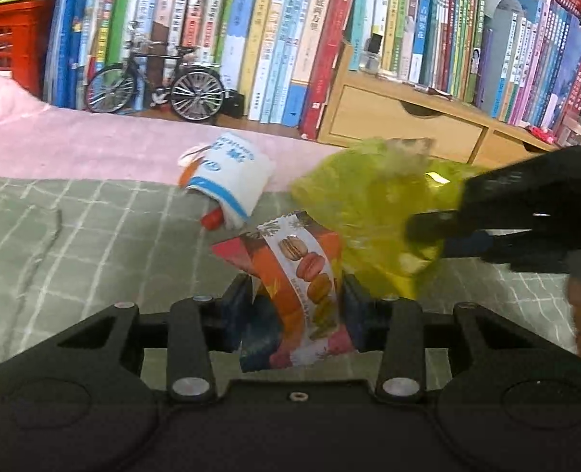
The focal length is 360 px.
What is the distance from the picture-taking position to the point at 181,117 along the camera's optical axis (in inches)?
16.02

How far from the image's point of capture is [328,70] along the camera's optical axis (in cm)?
39.2

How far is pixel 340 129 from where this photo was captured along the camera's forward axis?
1.456ft

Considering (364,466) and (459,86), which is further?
(459,86)

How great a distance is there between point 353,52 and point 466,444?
0.460m

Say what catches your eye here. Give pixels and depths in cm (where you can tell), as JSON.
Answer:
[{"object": "crumpled yellow foil bag", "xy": [363, 191]}, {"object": "wooden drawer shelf", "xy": [402, 119], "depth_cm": 44.2}, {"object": "model bicycle", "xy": [157, 86], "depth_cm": 38.6}, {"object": "pink blanket", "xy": [75, 139], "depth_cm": 31.0}, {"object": "green checked cloth", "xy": [61, 239], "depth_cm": 20.7}, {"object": "orange macaron snack wrapper", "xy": [307, 266], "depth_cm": 13.2}]

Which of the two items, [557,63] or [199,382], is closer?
[199,382]

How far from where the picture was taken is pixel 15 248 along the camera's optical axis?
0.611ft

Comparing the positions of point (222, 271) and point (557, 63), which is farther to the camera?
point (557, 63)

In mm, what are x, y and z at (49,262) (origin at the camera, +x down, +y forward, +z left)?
(21, 190, 152)

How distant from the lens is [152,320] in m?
0.094

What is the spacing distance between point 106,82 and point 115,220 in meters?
0.222

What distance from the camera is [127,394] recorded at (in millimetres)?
57

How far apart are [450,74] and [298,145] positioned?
0.276 metres

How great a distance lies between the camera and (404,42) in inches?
16.91

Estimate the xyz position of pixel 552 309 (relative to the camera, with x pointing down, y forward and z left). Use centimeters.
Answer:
(7.8, 27.0, -24.5)

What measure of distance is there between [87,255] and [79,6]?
11.73 inches

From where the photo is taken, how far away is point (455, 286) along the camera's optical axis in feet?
0.883
